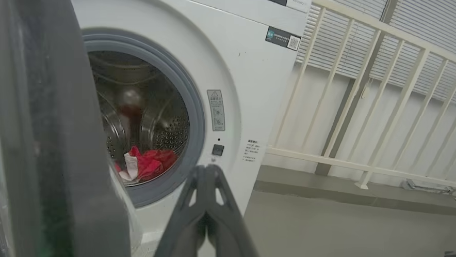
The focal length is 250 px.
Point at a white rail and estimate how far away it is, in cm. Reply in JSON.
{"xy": [450, 178], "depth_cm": 185.7}
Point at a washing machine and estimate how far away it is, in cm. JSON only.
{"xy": [191, 15], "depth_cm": 39.0}
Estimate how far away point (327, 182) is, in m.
1.686
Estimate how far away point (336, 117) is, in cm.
162.2
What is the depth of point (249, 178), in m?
0.510
